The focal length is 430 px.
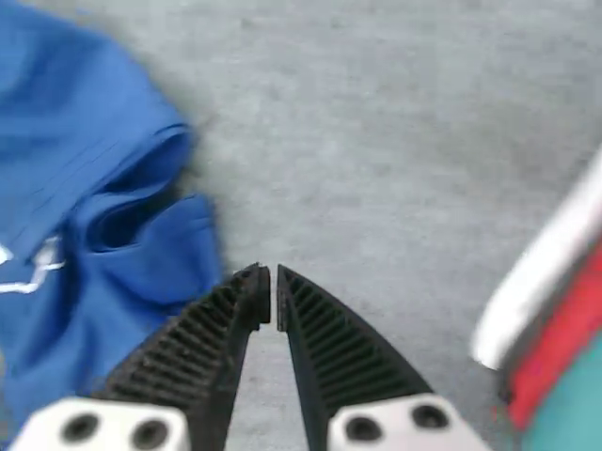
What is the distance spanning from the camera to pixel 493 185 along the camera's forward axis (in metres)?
0.216

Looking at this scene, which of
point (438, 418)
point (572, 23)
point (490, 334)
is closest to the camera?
point (438, 418)

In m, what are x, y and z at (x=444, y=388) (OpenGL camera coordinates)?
(0.086, -0.097, -0.247)

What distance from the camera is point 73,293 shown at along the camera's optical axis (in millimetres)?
230

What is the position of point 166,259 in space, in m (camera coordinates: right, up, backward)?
(-0.066, -0.021, -0.218)

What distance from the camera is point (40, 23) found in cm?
20.1

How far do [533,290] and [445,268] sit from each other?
0.144 ft

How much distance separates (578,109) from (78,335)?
273 mm

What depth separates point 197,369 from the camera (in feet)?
0.291

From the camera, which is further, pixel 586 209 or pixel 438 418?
pixel 586 209

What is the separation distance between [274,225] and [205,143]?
0.055m

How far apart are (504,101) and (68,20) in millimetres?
214

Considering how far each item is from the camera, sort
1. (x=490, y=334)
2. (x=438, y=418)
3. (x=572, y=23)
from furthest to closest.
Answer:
(x=490, y=334)
(x=572, y=23)
(x=438, y=418)

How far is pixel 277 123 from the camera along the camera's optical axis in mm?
215

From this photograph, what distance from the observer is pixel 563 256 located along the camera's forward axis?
21.4cm

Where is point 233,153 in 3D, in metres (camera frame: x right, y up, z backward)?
(-0.032, 0.034, -0.220)

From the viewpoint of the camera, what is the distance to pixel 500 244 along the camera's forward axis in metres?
0.223

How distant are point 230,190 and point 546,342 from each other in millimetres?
172

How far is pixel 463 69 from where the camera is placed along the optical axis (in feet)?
0.670

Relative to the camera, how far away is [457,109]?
20.9 centimetres

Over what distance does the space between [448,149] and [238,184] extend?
0.108 metres

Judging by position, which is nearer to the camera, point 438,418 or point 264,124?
point 438,418

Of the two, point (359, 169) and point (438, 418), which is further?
point (359, 169)
